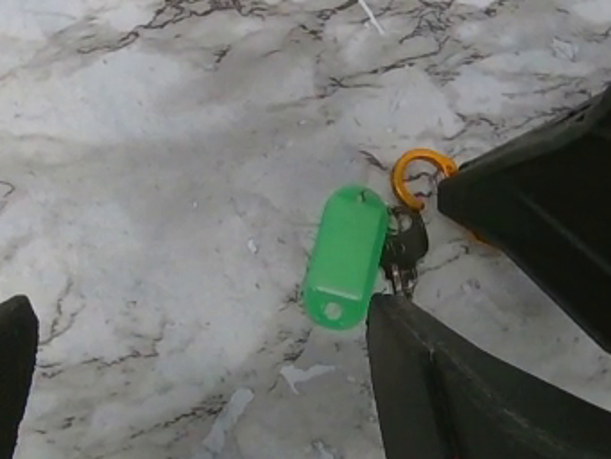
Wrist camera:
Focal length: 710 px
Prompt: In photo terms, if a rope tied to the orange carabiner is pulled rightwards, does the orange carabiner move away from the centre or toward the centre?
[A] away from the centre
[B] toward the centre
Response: A

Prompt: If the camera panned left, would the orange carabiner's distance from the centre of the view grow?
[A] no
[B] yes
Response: B

